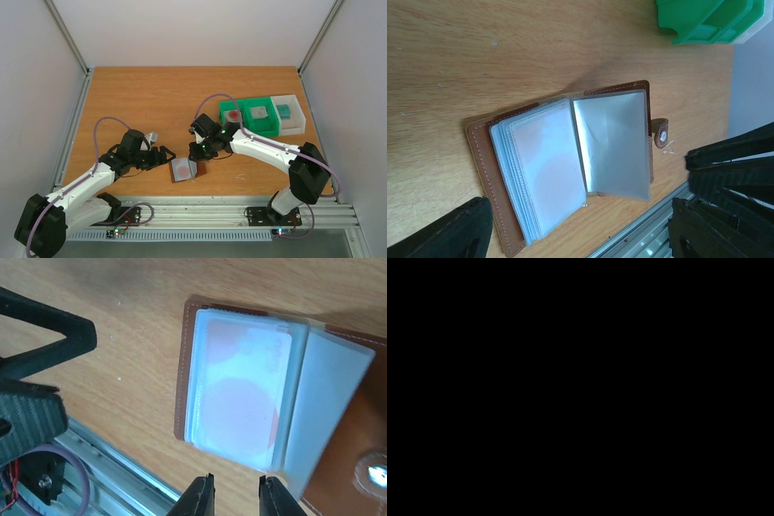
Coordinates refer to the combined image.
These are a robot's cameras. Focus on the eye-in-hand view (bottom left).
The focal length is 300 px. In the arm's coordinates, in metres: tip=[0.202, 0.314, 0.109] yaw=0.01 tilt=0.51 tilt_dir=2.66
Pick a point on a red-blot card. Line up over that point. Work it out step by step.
Red-blot card: at (236, 400)
Where the gripper would land: (299, 422)
Gap right in the picture ≈ -0.043 m
Gap up in the picture ≈ 0.004 m
Picture right, in the arm's axes = (cos(yaw), sin(yaw)) = (cos(0.01), sin(0.01)) = (1.000, 0.010)
Picture up, in the arm's axes = (-sin(yaw), cos(yaw)) = (-0.010, 1.000)
Move = gap right × picture right + gap up × picture up = -0.043 × (1.000, 0.010) + 0.004 × (-0.010, 1.000) = (-0.043, 0.004) m
New position = tip + move = (0.202, 0.314) + (-0.043, 0.004) = (0.159, 0.318) m
Distance to move = √((-0.043)² + 0.004²) = 0.043 m
Lined up before moving (within 0.02 m)? 0.043 ≥ 0.02, so no
